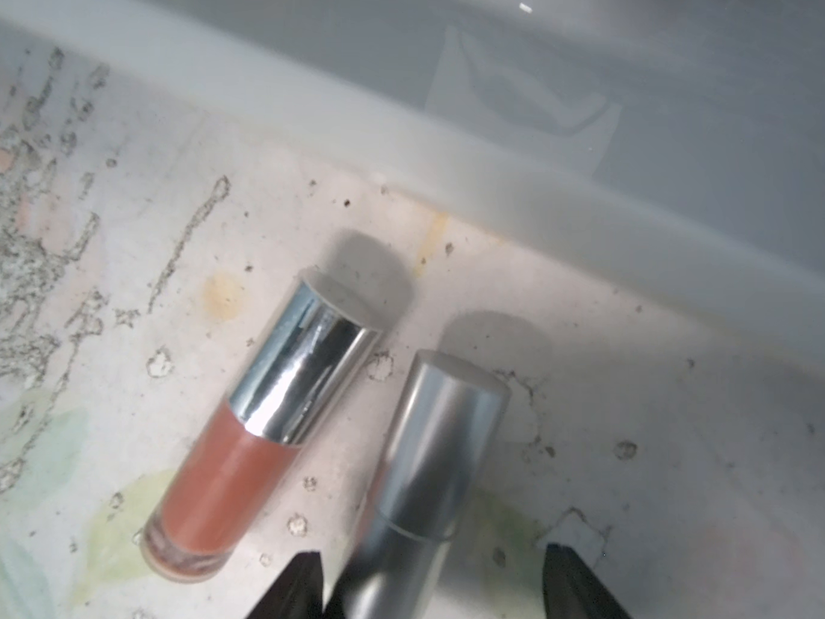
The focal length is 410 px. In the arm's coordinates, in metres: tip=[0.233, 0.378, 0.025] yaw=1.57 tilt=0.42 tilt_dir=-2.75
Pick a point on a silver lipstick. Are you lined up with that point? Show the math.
Silver lipstick: pixel (427, 449)
Spot straight below the gripper: (425, 566)
Gap right in the picture: about 0.001 m
Gap up in the picture: about 0.029 m
Picture right, in the arm's axes = (cos(yaw), sin(yaw)) = (cos(1.57), sin(1.57)) = (0.001, 1.000)
Picture up, in the arm's axes = (-sin(yaw), cos(yaw)) = (-1.000, 0.001)
Move = gap right * picture right + gap up * picture up = 0.001 * (0.001, 1.000) + 0.029 * (-1.000, 0.001) = (-0.029, 0.001) m
New position = tip + move = (0.233, 0.378) + (-0.029, 0.001) = (0.204, 0.379) m
Length of the move = sqrt((-0.029)^2 + 0.001^2) = 0.029 m
Lined up (within 0.02 m)? 0.029 >= 0.02, so no
